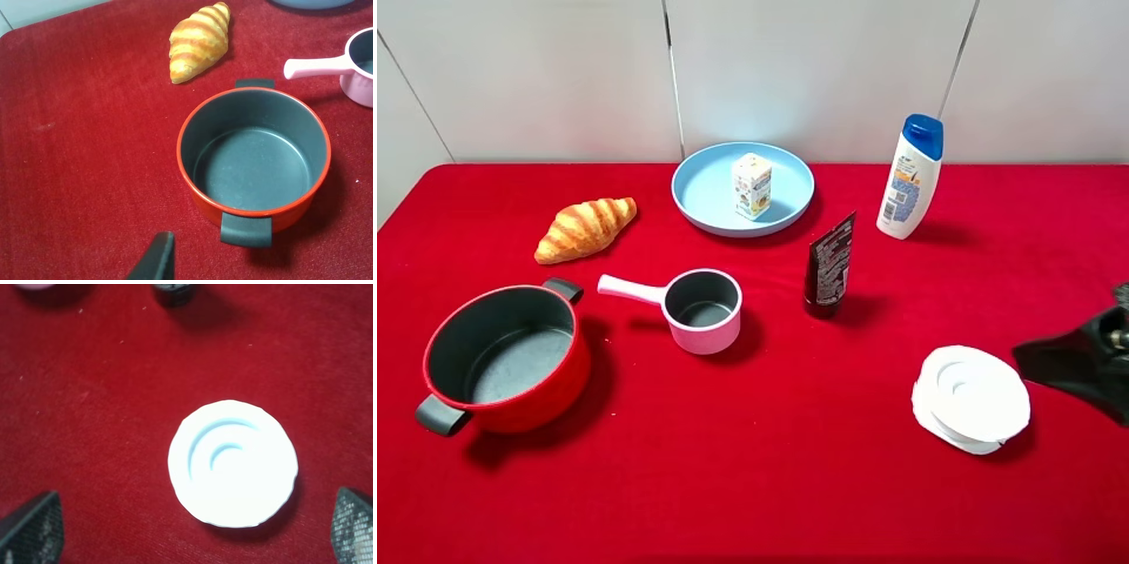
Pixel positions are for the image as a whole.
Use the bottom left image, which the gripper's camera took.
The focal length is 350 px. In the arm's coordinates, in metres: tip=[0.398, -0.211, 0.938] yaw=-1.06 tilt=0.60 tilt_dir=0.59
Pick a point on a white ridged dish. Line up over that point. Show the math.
White ridged dish: at (233, 462)
Going straight down, the gripper lands at: (193, 504)
Offset right in the picture ≈ 0.034 m
Offset up in the picture ≈ 0.035 m
Picture right, in the arm's axes = (cos(yaw), sin(yaw)) = (cos(-1.06), sin(-1.06)) = (0.489, -0.872)
Picture up, in the arm's axes = (-sin(yaw), cos(yaw)) = (0.872, 0.489)
Move = offset right * picture right + offset up * picture up = 0.034 * (0.489, -0.872) + 0.035 * (0.872, 0.489) = (0.047, -0.013) m
Goal = tip + move = (0.398, -0.211) + (0.047, -0.013) = (0.445, -0.224) m
Distance to move = sqrt(0.047^2 + (-0.013)^2) = 0.049 m
Lined up already (within 0.02 m)? 0.049 >= 0.02, so no
